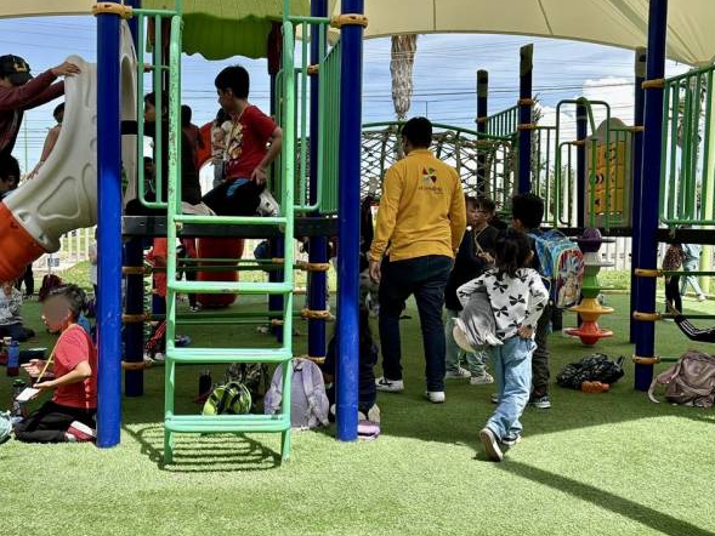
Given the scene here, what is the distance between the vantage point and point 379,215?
18.8 feet

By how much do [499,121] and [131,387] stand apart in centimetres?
702

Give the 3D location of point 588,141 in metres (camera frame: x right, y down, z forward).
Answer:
(2.83, -1.56, 9.99)

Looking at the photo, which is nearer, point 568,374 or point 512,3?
point 568,374

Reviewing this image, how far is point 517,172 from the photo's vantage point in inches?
391

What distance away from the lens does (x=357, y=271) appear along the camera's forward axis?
4891mm

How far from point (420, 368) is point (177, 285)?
3.77m

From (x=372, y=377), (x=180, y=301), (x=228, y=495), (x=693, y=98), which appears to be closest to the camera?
(x=228, y=495)

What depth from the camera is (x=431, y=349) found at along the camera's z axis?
239 inches

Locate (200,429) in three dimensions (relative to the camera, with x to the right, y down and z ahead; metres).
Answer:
(-0.83, 0.86, 4.17)

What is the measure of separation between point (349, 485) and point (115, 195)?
210 cm

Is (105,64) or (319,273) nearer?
(105,64)

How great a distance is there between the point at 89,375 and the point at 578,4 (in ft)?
32.1

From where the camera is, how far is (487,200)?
7.60 meters

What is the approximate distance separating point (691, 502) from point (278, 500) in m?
1.97

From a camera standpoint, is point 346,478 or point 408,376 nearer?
point 346,478

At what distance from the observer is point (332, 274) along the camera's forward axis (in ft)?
59.8

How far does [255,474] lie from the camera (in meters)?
4.18

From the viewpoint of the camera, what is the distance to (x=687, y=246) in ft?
49.8

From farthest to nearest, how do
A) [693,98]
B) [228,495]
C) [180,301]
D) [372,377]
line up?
1. [180,301]
2. [693,98]
3. [372,377]
4. [228,495]

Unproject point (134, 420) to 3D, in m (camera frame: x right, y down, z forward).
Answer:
(-1.51, 1.03, 5.29)

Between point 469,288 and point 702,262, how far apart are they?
44.5 ft

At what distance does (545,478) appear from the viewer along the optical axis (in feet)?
13.9
